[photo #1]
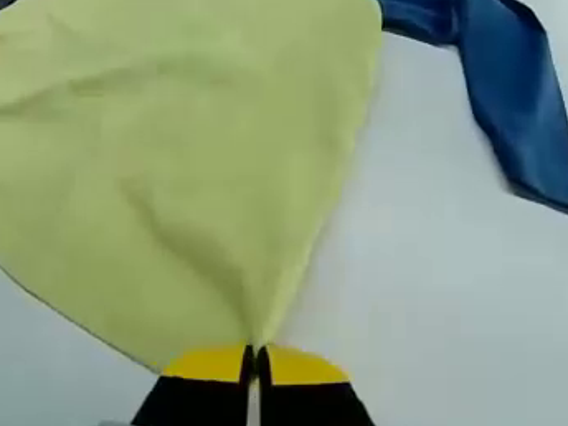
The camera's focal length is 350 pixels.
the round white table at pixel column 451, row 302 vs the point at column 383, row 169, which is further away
point at column 383, row 169
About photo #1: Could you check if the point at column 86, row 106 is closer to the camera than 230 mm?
yes
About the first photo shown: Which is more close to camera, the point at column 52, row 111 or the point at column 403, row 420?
point at column 403, row 420
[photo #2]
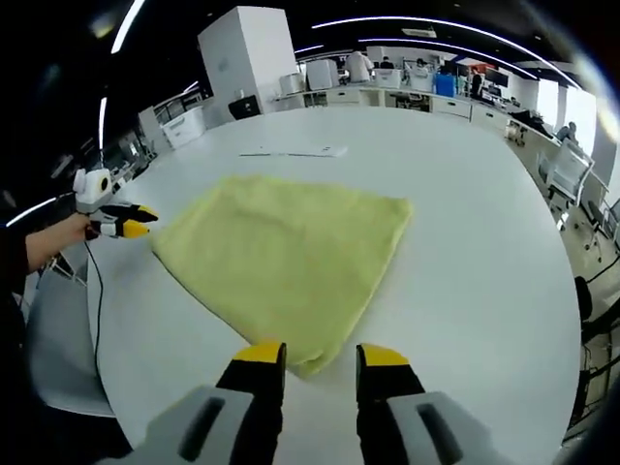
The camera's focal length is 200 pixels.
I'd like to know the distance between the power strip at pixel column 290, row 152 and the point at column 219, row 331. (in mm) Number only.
388
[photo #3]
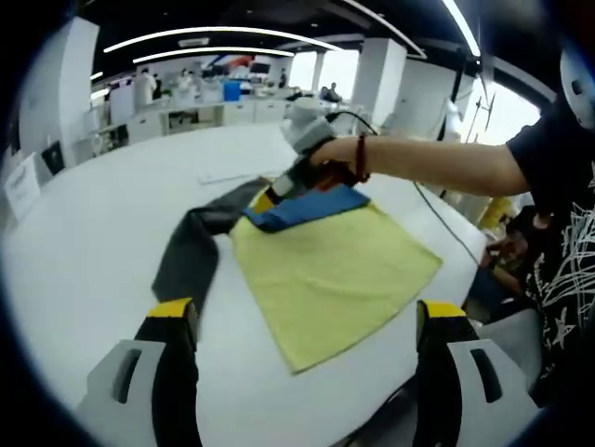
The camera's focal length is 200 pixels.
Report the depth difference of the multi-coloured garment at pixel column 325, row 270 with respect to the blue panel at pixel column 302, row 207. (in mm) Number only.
-119
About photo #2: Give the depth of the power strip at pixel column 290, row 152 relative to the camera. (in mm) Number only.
416
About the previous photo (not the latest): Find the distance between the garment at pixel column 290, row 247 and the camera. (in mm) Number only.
215
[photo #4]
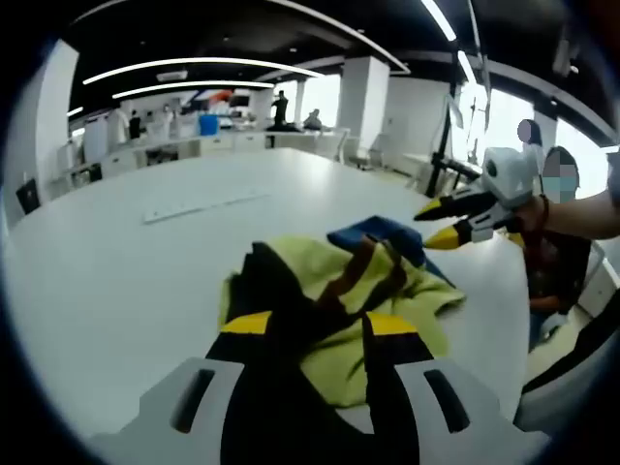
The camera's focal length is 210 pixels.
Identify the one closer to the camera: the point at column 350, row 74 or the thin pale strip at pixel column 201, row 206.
thin pale strip at pixel column 201, row 206
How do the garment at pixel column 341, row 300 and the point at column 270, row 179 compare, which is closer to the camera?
garment at pixel column 341, row 300
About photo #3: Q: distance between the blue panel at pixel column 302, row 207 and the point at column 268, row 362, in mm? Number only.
313
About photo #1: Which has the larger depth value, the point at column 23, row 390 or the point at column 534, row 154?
point at column 534, row 154
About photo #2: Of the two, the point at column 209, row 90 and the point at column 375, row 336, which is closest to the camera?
point at column 375, row 336
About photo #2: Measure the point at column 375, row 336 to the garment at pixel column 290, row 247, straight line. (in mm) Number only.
124
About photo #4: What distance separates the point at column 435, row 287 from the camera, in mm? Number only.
224
